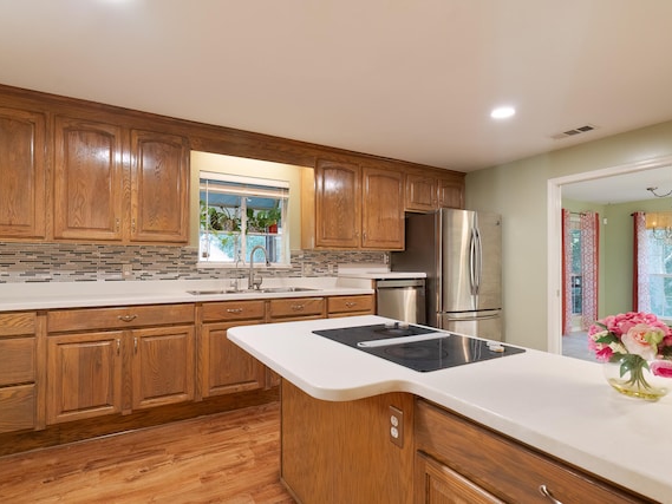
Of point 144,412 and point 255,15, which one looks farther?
point 144,412

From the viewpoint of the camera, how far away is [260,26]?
1806 millimetres

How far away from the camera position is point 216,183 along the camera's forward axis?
11.7 feet

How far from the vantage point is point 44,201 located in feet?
8.27

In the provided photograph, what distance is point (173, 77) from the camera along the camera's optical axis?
229 centimetres

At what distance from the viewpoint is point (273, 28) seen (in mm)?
1825

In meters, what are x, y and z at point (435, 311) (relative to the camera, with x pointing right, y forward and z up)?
(1.02, 3.94, -0.61)

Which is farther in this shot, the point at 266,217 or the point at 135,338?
the point at 266,217

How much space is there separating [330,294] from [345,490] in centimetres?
209

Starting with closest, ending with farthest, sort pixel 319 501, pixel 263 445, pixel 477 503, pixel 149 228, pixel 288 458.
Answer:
pixel 477 503 → pixel 319 501 → pixel 288 458 → pixel 263 445 → pixel 149 228

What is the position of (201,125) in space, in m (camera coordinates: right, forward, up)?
(-1.09, 3.06, 1.02)

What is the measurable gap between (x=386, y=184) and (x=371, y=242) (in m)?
0.66

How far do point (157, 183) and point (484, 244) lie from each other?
3.22 m

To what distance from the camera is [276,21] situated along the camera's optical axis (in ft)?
5.81

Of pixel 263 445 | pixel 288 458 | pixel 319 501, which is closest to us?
pixel 319 501

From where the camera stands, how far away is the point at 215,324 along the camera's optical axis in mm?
2878

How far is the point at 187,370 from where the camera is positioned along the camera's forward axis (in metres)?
2.76

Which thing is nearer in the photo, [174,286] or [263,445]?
[263,445]

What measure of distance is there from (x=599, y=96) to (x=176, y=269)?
3.41m

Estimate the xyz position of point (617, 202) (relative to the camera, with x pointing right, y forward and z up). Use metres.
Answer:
(4.91, 6.71, 0.87)

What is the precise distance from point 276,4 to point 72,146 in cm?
186

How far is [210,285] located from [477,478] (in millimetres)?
2924

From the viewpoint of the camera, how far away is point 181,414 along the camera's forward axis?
2.81 m
